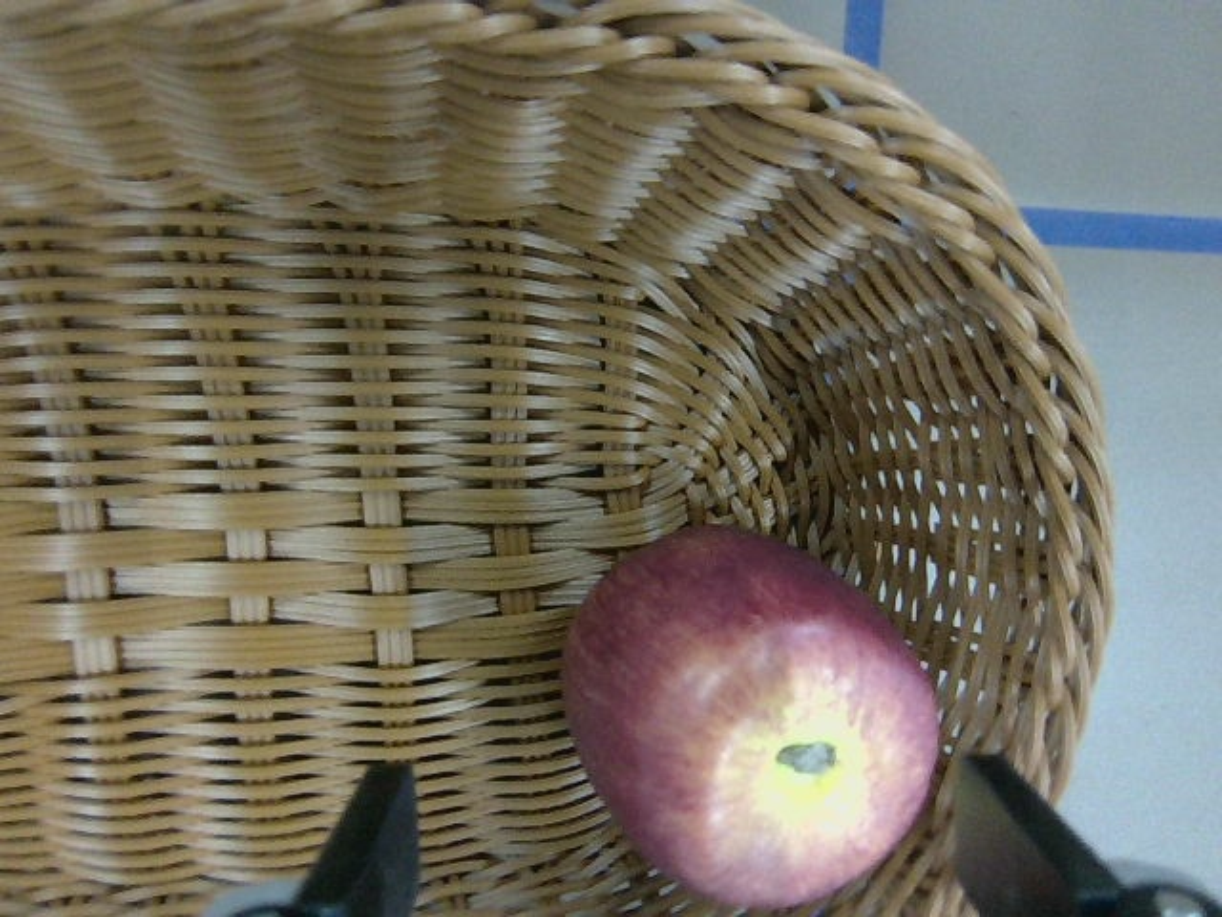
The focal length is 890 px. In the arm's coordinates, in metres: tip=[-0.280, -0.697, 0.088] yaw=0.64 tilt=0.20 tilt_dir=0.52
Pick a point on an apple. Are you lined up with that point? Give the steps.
Apple: at (753, 711)
Going straight down, the gripper lands at: (668, 756)
Gap right in the image ≈ 0.015 m
Gap up in the image ≈ 0.009 m
Image right, in the arm's axes = (cos(yaw), sin(yaw)) = (cos(0.64), sin(0.64)) = (0.802, 0.597)
Image up, in the arm's axes = (-sin(yaw), cos(yaw)) = (-0.597, 0.802)
Move = gap right × image right + gap up × image up = 0.015 × (0.802, 0.597) + 0.009 × (-0.597, 0.802) = (0.007, 0.016) m
Target = tip + move = (-0.280, -0.697) + (0.007, 0.016) = (-0.273, -0.681) m
Length of the move = √(0.007² + 0.016²) = 0.017 m
Lined up (within 0.02 m)? 0.017 < 0.02, so yes
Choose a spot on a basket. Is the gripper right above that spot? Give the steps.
Basket: at (409, 306)
Going straight down, the gripper lands at: (668, 756)
Gap right in the image ≈ -0.045 m
Gap up in the image ≈ 0.087 m
Image right, in the arm's axes = (cos(yaw), sin(yaw)) = (cos(0.64), sin(0.64)) = (0.802, 0.597)
Image up, in the arm's axes = (-sin(yaw), cos(yaw)) = (-0.597, 0.802)
Move = gap right × image right + gap up × image up = -0.045 × (0.802, 0.597) + 0.087 × (-0.597, 0.802) = (-0.088, 0.043) m
Target = tip + move = (-0.280, -0.697) + (-0.088, 0.043) = (-0.368, -0.654) m
Length of the move = √((-0.088)² + 0.043²) = 0.098 m
Lined up (within 0.02 m)? 0.098 ≥ 0.02, so no
